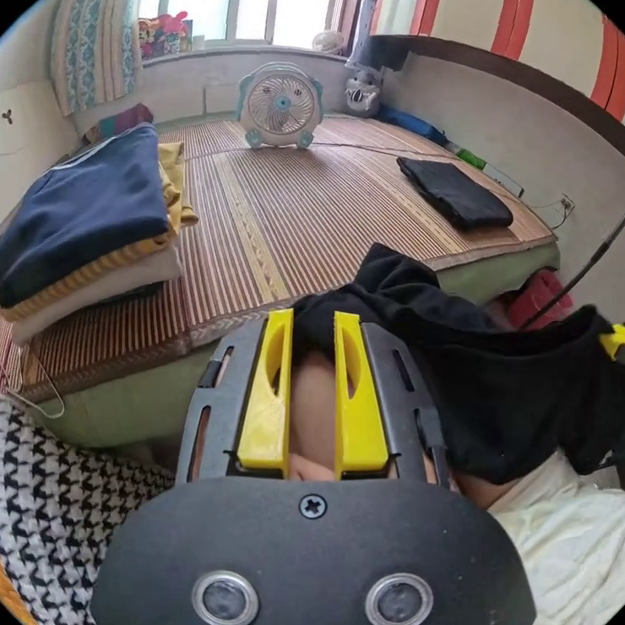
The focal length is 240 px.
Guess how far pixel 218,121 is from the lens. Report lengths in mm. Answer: about 1077 millimeters
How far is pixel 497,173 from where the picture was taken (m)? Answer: about 1.097 meters
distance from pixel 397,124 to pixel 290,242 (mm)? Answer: about 1716 millimeters
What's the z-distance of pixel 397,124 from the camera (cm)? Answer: about 138.7 centimeters
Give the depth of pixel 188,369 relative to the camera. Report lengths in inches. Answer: about 11.6 inches
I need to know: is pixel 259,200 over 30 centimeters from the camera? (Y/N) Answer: Y
